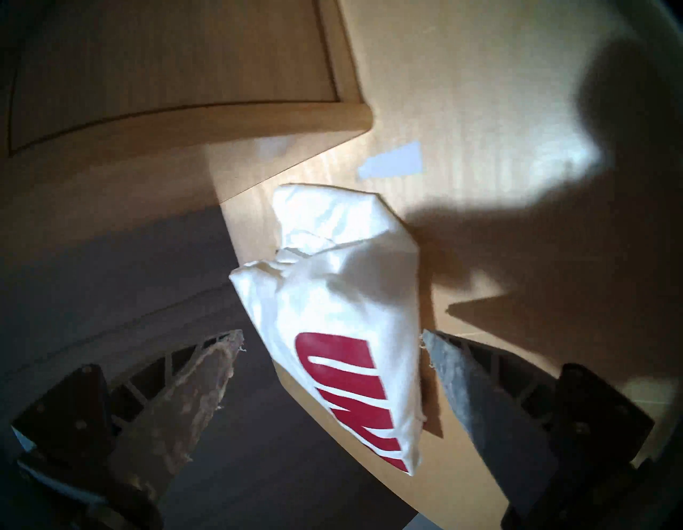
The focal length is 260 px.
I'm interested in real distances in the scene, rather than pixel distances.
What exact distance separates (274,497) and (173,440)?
161.9 centimetres

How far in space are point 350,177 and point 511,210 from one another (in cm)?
9.3

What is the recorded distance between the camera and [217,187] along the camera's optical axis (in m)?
0.206

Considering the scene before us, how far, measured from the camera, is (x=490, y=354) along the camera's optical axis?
78 mm

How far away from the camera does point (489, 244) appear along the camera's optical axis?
0.348 ft

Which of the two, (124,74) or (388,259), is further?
(388,259)

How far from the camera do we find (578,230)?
7.8cm

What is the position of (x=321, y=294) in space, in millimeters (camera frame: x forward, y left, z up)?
(151, 9, -18)

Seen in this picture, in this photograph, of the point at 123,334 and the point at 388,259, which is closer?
the point at 388,259

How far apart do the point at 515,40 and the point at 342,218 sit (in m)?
0.121

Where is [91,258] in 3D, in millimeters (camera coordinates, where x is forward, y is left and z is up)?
(702, 779, 14)

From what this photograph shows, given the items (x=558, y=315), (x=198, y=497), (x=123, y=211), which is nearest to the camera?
(x=558, y=315)

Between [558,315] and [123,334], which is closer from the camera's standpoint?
[558,315]

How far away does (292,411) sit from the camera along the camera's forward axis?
1.160 m

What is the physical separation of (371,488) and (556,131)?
223.8 cm

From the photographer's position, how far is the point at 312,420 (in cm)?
123.2

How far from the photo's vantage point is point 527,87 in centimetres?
7.4

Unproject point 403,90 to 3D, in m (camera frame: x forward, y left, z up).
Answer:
(0.111, -0.030, 0.079)

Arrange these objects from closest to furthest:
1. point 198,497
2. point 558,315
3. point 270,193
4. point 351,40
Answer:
point 558,315 → point 351,40 → point 270,193 → point 198,497

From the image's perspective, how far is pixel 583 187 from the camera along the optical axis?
0.072m

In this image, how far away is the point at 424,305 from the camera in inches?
5.76

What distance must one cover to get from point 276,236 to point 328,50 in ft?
0.610

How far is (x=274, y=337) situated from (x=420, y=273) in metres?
0.124
